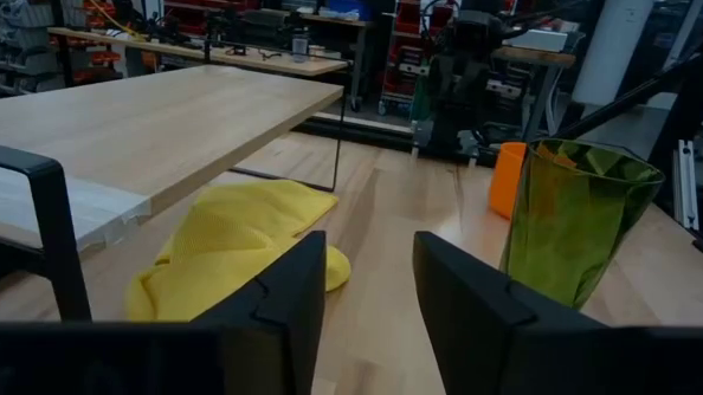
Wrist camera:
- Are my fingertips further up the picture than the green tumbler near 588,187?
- No.
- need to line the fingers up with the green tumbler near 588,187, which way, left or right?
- Right.
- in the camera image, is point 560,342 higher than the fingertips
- No.
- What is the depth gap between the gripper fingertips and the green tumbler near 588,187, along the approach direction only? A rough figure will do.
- 15 cm.
